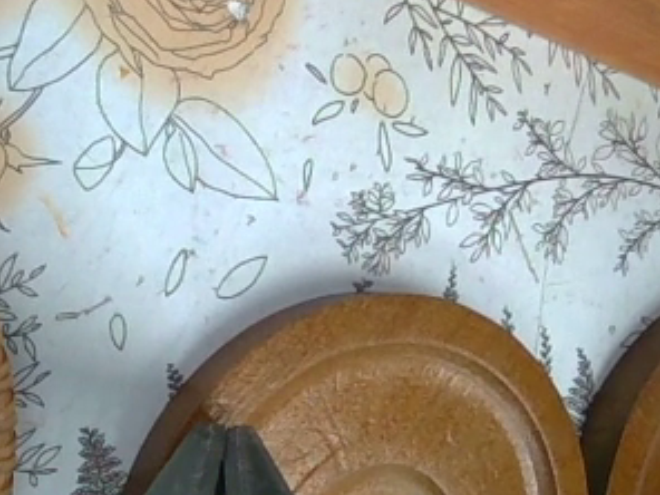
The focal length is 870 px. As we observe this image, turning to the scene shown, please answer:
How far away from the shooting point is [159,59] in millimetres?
155

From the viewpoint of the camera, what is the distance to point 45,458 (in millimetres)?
143

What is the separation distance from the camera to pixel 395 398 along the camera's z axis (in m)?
0.170

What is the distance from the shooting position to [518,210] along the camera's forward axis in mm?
199

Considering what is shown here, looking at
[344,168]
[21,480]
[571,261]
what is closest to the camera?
[21,480]

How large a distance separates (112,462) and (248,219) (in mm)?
51

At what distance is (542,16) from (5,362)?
0.130 m

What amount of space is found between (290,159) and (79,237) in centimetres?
4.4

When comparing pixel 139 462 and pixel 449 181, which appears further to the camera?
pixel 449 181

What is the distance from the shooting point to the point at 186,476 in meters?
0.113

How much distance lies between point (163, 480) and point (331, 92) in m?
0.090

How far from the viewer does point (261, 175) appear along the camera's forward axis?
0.165 m

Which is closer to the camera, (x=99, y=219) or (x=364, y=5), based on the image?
(x=99, y=219)

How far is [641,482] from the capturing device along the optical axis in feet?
0.676

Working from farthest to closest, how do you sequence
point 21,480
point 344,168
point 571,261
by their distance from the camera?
point 571,261, point 344,168, point 21,480

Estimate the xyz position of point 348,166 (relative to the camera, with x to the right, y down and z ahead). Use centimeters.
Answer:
(0.3, -1.6, 17.6)

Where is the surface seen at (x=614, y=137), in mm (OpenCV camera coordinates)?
(66, -25, 215)

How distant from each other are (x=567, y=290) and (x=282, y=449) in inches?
3.36

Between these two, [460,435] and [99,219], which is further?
[460,435]

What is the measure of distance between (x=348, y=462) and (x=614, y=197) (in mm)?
96

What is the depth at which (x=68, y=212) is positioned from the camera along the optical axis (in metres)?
0.146

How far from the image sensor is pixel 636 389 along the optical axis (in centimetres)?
20.6

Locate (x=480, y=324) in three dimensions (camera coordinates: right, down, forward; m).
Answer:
(0.030, 0.016, 0.179)
